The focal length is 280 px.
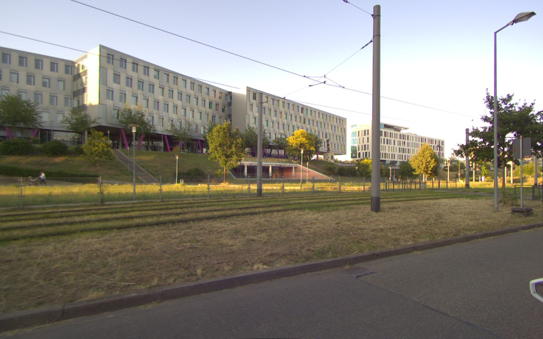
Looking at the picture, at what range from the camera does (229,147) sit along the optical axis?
130 ft

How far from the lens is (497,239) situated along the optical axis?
22.1ft

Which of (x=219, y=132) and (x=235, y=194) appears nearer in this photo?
(x=235, y=194)

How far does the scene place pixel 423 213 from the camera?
31.1 feet

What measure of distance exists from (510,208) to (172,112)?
7327cm

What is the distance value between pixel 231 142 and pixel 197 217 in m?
31.5

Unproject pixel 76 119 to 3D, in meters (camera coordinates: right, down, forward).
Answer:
(-38.23, -9.70, 53.92)

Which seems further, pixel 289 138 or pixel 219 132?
pixel 289 138

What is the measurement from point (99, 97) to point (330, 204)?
62765 mm

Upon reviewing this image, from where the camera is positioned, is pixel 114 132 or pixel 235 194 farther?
pixel 114 132

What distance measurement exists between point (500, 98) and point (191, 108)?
74212mm

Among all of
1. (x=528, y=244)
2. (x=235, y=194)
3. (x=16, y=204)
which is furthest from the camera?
(x=235, y=194)

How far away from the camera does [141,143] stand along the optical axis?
75634 millimetres

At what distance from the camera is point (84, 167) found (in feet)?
147

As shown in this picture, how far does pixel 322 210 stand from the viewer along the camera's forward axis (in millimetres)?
10098

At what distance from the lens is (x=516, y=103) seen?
1380cm

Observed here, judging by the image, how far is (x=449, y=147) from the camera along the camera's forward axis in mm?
14948

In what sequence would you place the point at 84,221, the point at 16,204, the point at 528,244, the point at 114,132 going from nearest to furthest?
the point at 528,244 → the point at 84,221 → the point at 16,204 → the point at 114,132

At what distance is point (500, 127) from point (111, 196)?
1968 cm

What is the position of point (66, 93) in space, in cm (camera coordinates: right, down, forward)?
(-4885, -1777, 6579)

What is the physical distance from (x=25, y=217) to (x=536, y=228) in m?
14.9

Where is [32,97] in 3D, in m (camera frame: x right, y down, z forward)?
(-54.04, -16.05, 62.46)

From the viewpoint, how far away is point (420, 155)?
68.6 m
